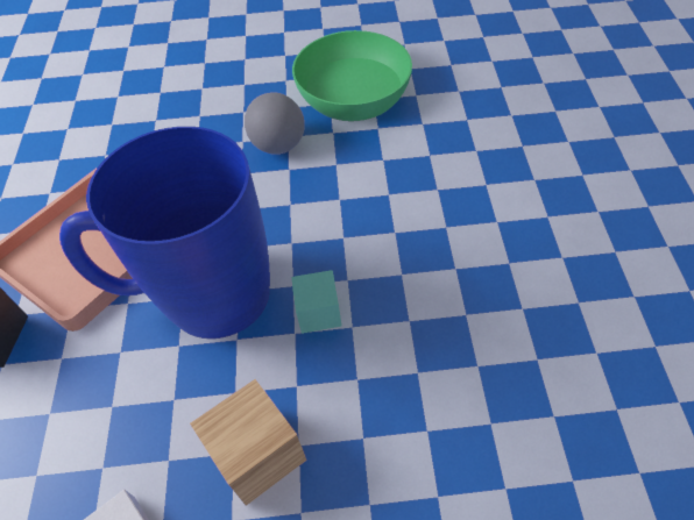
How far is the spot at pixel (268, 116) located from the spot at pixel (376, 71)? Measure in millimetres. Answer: 123
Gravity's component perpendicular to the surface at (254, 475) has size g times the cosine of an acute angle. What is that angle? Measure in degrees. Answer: 90
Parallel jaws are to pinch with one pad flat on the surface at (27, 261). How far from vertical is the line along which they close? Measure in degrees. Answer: 0
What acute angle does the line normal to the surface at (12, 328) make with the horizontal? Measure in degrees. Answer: 0
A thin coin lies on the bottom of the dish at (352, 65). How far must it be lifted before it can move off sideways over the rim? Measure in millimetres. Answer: 20
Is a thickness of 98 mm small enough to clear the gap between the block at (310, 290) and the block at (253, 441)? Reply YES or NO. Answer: NO.
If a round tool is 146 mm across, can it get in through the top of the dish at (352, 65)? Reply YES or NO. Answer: NO.
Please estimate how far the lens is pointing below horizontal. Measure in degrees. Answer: 53
